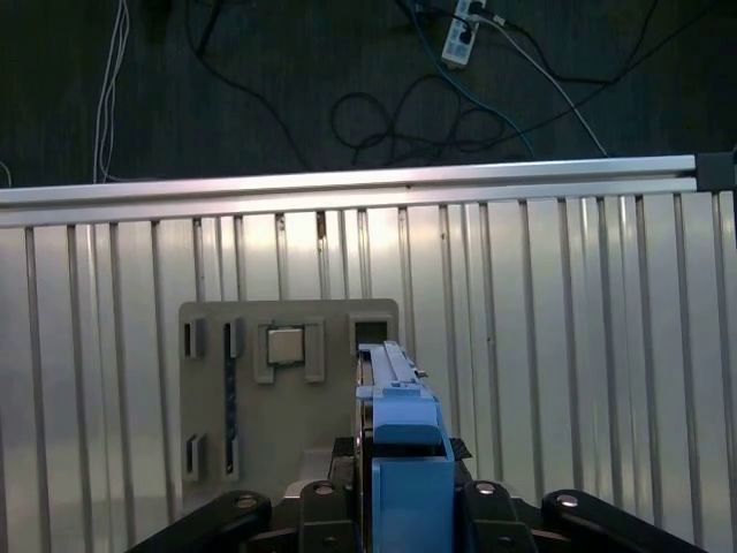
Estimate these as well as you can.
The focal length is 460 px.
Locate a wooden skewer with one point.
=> I can't spot any wooden skewer.
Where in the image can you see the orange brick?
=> This photo doesn't show any orange brick.
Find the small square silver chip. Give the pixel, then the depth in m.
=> column 286, row 346, 0.42 m
